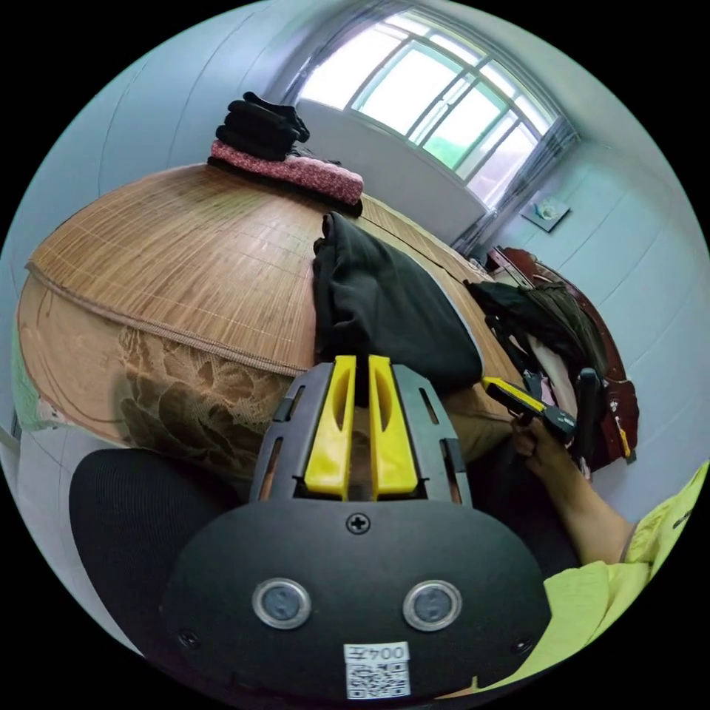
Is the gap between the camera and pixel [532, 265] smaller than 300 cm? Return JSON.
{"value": true}
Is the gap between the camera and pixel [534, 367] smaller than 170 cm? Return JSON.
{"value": true}
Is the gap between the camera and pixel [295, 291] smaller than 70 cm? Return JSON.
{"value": true}
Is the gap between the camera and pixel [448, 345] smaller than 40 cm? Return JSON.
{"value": true}
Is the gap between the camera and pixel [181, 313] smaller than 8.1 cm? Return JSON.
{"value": false}
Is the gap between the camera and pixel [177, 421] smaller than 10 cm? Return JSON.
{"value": false}
